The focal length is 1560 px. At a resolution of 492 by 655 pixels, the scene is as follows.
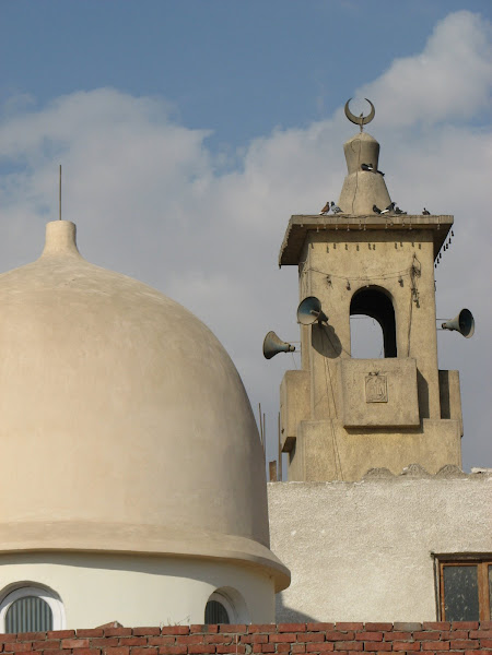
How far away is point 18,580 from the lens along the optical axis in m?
14.2

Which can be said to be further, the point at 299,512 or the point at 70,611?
the point at 299,512

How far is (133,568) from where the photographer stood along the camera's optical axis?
47.5 ft

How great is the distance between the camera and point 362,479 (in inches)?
829

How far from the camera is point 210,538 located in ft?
49.4

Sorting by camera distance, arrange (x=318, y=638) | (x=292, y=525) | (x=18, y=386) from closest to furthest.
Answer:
(x=318, y=638) → (x=18, y=386) → (x=292, y=525)

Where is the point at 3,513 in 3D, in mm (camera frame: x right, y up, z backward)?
(-2245, -1728, -14469)

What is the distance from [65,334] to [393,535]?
7057 mm

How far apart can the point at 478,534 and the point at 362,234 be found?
658 cm

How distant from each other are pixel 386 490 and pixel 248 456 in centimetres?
524

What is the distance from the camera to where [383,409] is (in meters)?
24.4

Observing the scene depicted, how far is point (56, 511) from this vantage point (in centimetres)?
1448

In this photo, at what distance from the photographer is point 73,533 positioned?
14.3 m

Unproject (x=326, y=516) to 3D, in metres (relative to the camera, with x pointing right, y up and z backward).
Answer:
(1.07, -2.53, -20.78)

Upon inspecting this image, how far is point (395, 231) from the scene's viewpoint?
2564 cm

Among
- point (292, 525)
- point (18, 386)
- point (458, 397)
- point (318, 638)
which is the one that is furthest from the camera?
point (458, 397)

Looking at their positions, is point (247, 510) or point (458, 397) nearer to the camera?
point (247, 510)

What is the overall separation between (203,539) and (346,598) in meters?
5.96

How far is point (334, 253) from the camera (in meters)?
25.4

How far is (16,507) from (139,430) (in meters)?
1.42

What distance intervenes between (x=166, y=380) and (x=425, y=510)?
21.0 ft

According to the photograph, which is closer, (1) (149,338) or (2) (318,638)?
(2) (318,638)

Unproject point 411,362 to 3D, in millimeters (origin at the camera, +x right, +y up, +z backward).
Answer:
(2615, -561, -24641)
